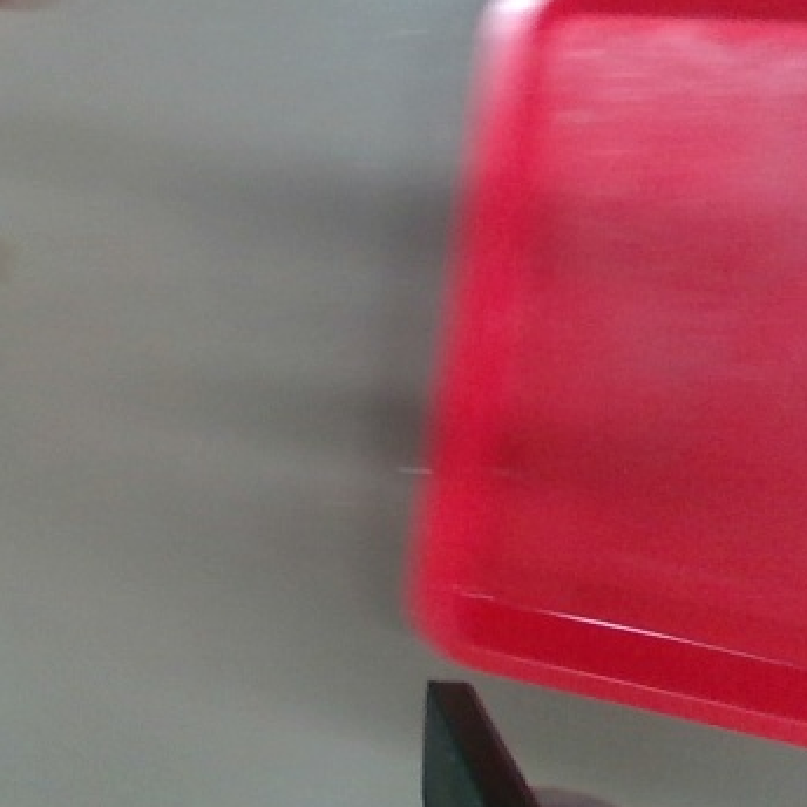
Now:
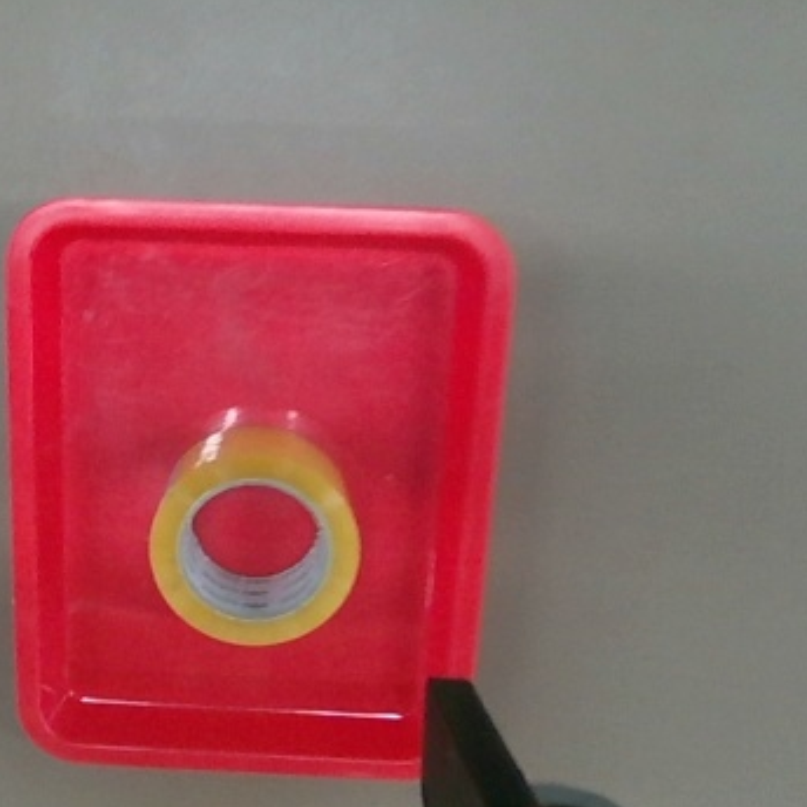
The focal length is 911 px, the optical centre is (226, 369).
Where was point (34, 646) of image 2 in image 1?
[445, 523]
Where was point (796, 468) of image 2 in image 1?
out of view
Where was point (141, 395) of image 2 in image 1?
[629, 228]
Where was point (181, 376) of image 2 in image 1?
[691, 207]
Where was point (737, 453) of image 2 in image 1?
out of view
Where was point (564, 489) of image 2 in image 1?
out of view
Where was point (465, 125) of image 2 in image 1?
out of view
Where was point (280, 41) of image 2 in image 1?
out of view
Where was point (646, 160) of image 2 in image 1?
out of view
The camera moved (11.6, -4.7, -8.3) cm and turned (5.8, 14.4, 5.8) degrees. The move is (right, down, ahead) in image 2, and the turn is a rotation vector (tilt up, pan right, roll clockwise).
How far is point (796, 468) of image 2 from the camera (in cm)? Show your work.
Match in image 1: out of view, so can't triangulate
Depth by eye: about 51.0 cm
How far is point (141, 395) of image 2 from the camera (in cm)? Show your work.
Match in image 1: (629, 228)
Lens distortion: small
Without the rotation = (629, 228) rotated by (-5.8, -14.4, -5.8) degrees = (365, 303)
Parallax in x = 365 - 141 = 224 px
Pixels from centre = 365 - 226 = 139 px
Depth = (focal length * move right - pixels from centre * move ahead) / parallax = (911 * 11.6 - 139 * (-8.3)) / 224 = (10567.6 - (-1153.7)) / 224 = 11721.3 / 224 = 52.3 cm
